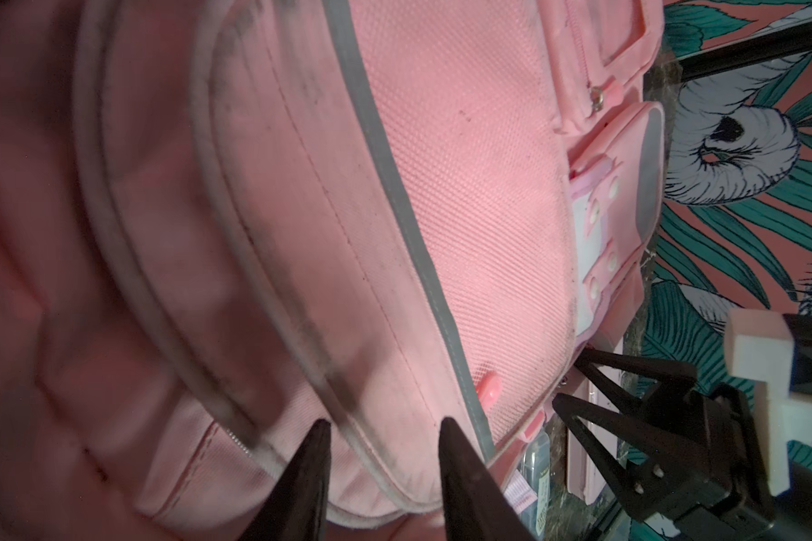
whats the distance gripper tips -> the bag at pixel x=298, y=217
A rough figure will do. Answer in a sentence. Measured at the fingertips, my distance to the bag at pixel x=298, y=217 is 7cm.
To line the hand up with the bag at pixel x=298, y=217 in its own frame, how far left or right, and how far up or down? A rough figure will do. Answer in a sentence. To line the gripper up with the bag at pixel x=298, y=217 in its own frame, it should move 2cm left and 6cm up.
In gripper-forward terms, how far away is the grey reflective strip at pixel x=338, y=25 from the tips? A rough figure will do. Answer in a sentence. Projected onto the approach axis, the distance from the fingertips to the grey reflective strip at pixel x=338, y=25 comes to 3cm.
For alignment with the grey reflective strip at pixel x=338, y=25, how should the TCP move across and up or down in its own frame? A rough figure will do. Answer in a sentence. In the gripper's frame, pointing the fingers straight at the grey reflective strip at pixel x=338, y=25 calls for a shift of 1cm left and 10cm up.
